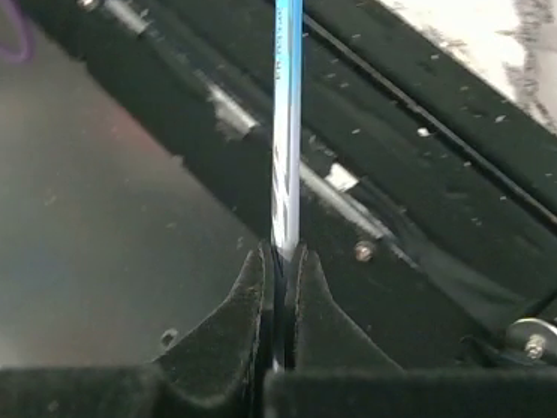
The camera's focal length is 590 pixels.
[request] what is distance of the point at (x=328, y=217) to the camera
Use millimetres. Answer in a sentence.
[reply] I'd say 328 mm.
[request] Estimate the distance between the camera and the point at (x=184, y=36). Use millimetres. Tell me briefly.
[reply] 348 mm from the camera.
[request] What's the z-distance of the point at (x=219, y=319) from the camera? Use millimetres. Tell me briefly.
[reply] 98 mm or so.
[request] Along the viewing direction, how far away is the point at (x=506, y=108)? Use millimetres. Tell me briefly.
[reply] Roughly 256 mm.
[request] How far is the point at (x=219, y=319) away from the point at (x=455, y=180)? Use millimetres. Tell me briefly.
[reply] Close to 210 mm.
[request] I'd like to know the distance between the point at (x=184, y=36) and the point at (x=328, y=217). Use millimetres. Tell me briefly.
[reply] About 137 mm.
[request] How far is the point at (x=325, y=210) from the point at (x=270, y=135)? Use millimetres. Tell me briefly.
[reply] Roughly 53 mm.
